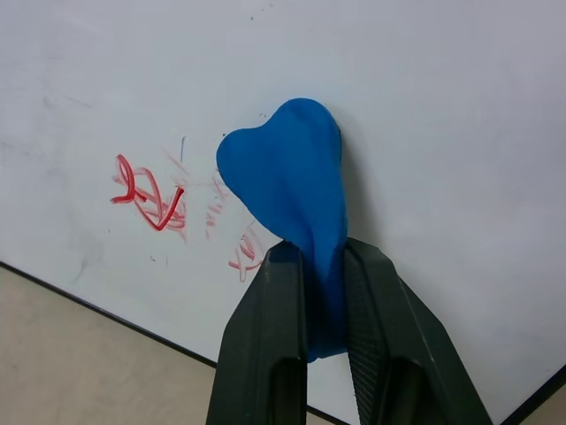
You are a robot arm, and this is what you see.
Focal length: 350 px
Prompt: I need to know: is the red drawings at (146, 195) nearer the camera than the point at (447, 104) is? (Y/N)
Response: N

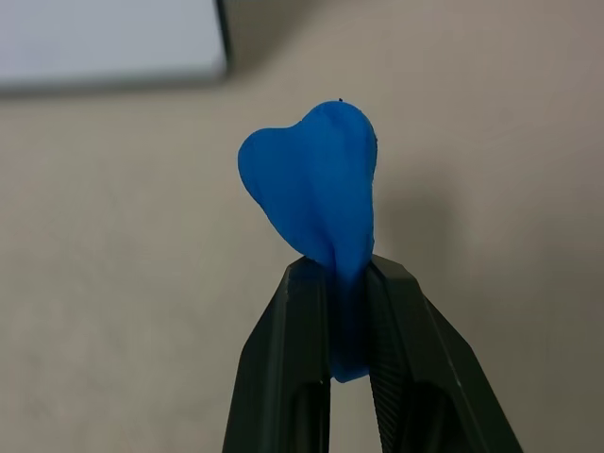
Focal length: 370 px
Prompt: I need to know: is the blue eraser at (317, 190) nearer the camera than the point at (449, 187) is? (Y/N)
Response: Y

